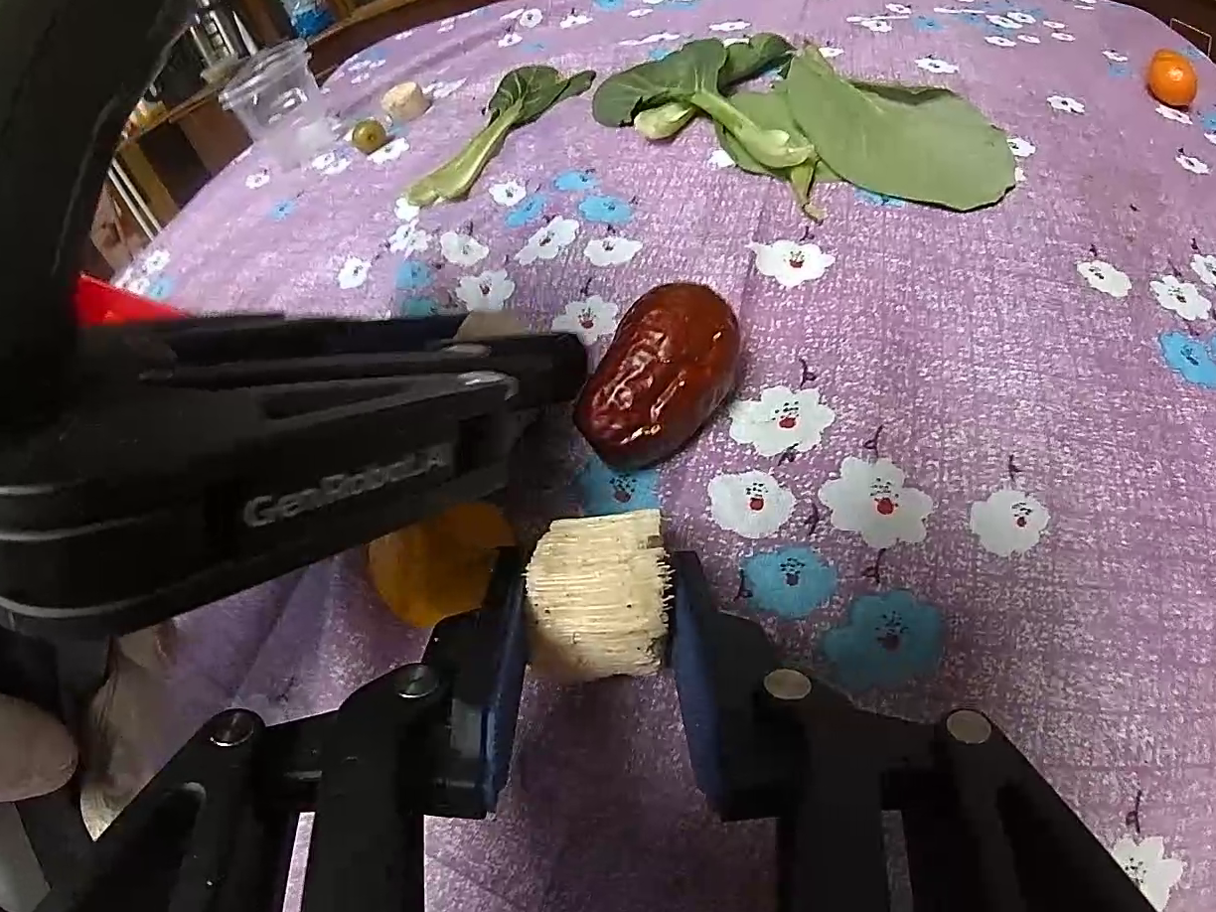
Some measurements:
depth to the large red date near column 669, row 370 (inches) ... 5.6
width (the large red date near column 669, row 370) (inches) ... 1.2
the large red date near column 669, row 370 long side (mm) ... 50
